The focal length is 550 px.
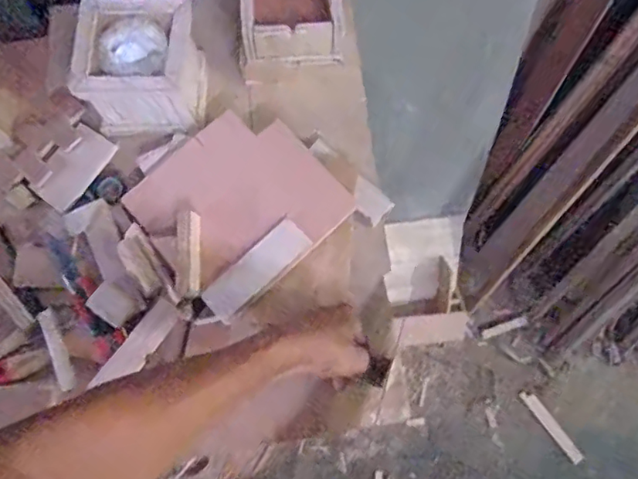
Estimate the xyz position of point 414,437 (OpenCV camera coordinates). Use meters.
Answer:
(0.225, 0.467, 1.298)

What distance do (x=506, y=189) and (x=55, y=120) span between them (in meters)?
0.91

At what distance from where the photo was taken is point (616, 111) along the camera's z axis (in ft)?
3.33

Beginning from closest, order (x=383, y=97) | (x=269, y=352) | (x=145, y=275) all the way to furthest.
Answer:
(x=269, y=352), (x=145, y=275), (x=383, y=97)

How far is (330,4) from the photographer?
0.62m

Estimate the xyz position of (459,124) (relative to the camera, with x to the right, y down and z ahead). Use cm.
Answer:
(23.9, -19.4, 93.2)

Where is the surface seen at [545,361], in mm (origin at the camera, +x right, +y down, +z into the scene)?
(546, 293, 1326)

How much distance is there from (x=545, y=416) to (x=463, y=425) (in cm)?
19.9

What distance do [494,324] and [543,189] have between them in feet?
1.15

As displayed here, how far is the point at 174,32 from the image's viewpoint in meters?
0.57

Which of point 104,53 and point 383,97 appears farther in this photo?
point 383,97

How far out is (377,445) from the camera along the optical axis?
1.28 metres

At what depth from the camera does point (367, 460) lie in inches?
50.05

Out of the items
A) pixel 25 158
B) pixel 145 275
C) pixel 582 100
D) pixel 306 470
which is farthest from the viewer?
pixel 306 470

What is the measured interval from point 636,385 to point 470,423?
393 millimetres

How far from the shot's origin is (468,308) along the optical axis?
1.31 m

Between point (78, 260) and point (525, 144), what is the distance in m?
0.90

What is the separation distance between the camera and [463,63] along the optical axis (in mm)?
844

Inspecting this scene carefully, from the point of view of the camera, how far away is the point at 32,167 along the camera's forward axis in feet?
2.08

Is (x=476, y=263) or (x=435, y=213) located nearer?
(x=435, y=213)

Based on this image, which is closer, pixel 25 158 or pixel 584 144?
pixel 25 158

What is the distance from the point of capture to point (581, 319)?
1.29 m

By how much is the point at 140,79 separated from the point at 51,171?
0.512ft
